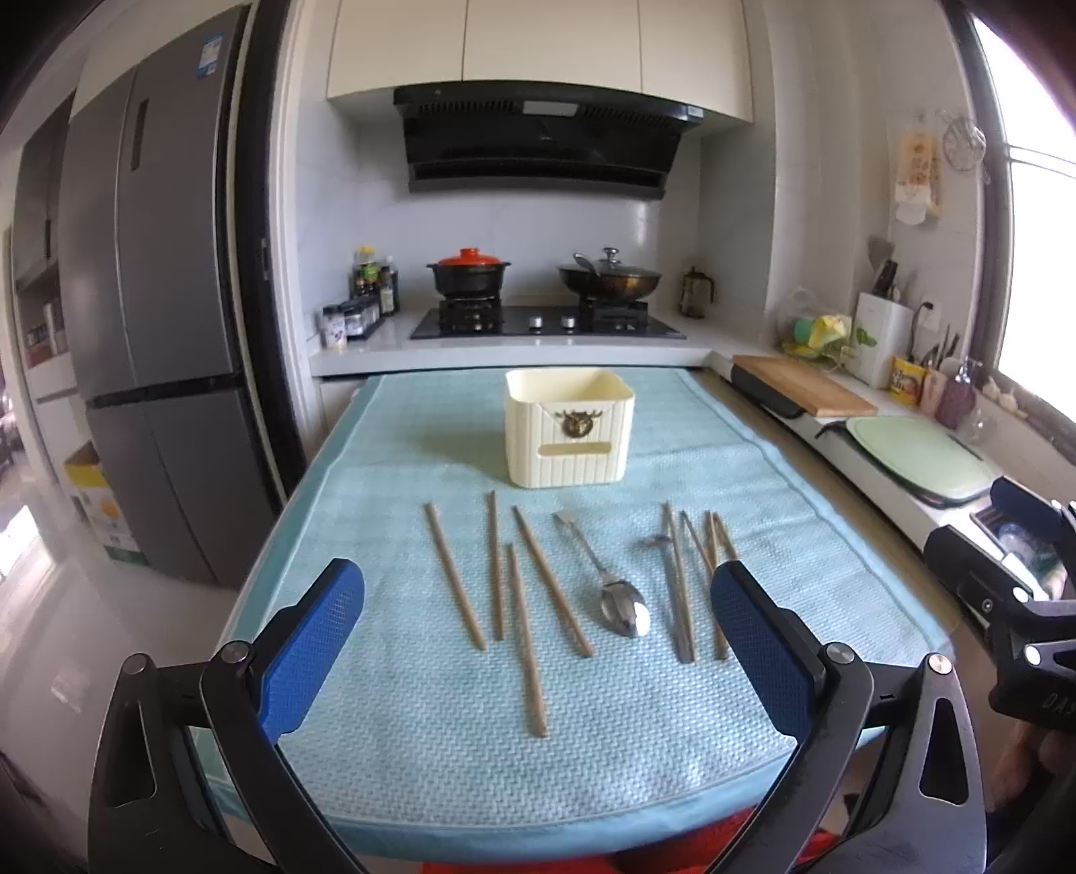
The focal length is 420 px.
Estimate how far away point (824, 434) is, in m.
0.60
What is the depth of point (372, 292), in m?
1.23
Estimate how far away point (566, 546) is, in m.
0.46
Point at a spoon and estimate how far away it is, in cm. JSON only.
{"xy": [625, 611], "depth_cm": 35.4}
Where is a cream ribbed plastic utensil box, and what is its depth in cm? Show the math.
Pixel: (565, 417)
Edges: (505, 428), (630, 426)
Apparent size = √((630 − 505)² + (428 − 426)²) = 125 px
True size ≈ 16.0 cm
Distance = focal length × true size / apparent size = 420 × 16.0 / 125 = 53.8 cm
